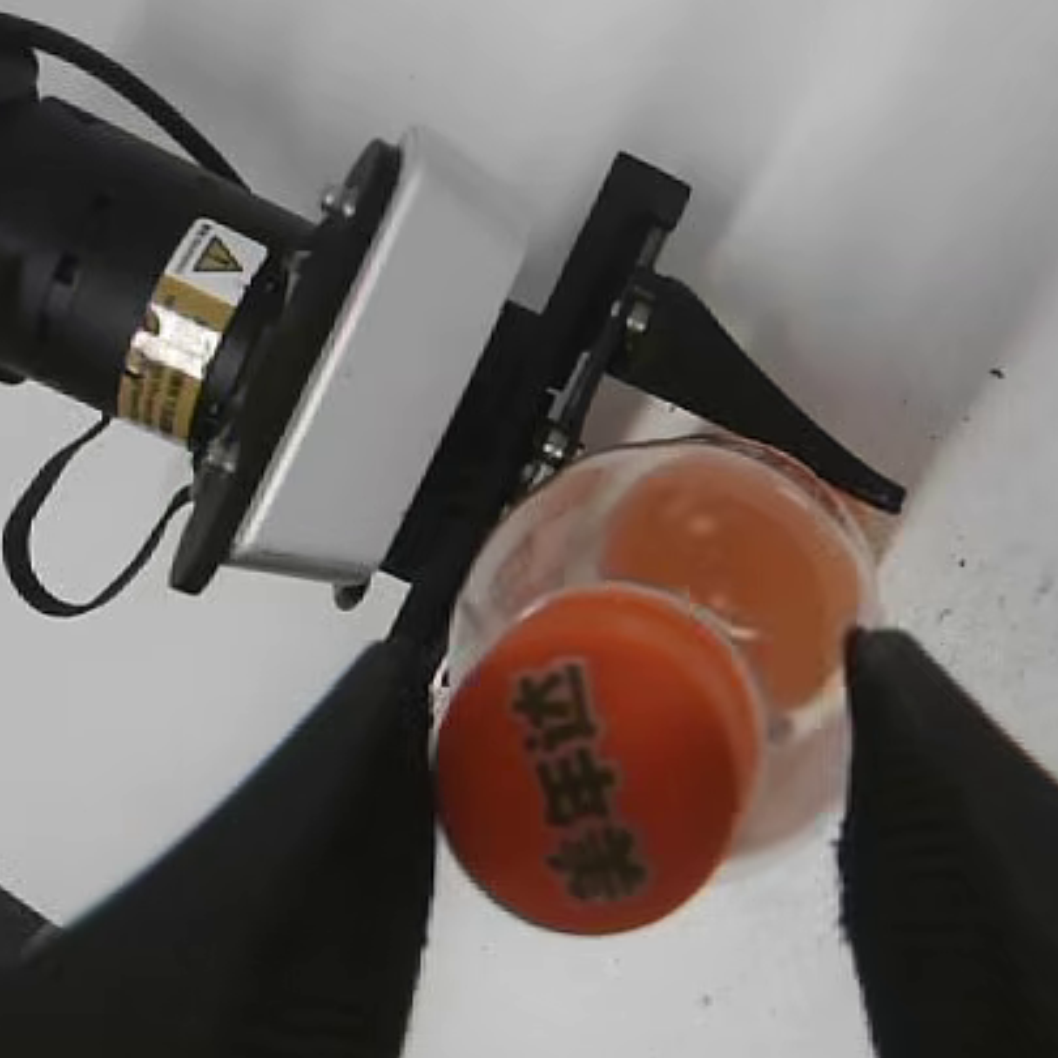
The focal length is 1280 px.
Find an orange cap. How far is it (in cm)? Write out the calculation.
Pixel: (604, 730)
Opposite edges: (491, 895), (709, 628)
Size in pixels = √((709 − 491)² + (895 − 628)²) = 345 px
Physical size ≈ 3.2 cm
Distance from the camera = focal length × physical size ÷ size in pixels = 1280 × 3.2 ÷ 345 = 11.9 cm
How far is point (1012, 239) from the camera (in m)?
0.337
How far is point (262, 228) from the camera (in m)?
0.263
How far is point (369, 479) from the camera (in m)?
0.201
